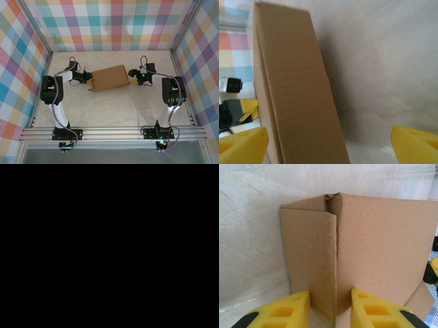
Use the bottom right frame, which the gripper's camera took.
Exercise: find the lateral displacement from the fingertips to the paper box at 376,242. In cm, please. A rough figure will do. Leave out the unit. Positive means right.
3

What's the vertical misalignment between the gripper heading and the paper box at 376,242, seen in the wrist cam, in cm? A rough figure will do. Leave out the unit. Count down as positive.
-3

